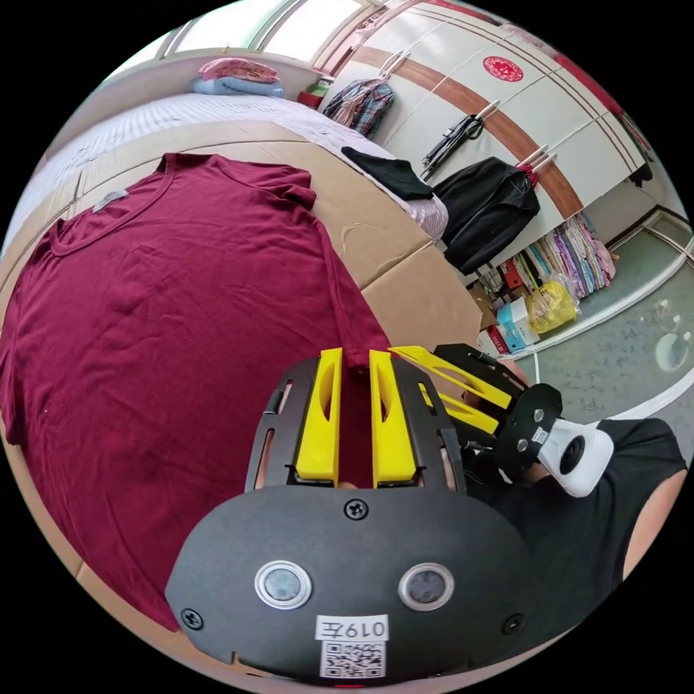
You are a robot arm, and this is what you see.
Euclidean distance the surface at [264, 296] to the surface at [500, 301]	284.8 cm
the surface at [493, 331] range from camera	202.9 cm
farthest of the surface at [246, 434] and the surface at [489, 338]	The surface at [489, 338]
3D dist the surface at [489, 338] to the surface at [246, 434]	262.0 cm
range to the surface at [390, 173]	76.3 cm
